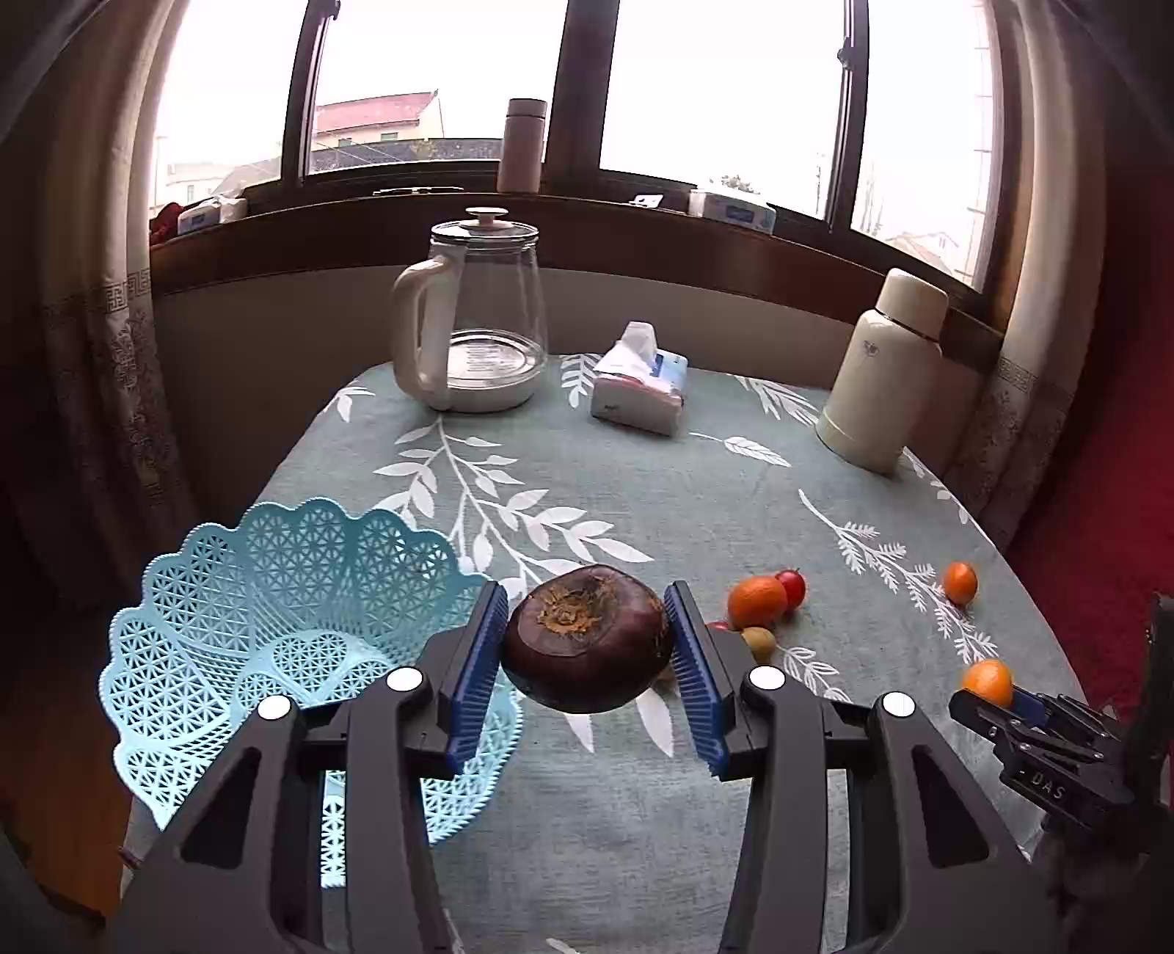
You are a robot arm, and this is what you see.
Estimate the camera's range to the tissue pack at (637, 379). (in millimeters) 455 mm
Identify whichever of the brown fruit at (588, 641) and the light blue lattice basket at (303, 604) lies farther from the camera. the light blue lattice basket
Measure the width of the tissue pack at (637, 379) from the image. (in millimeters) 97 mm
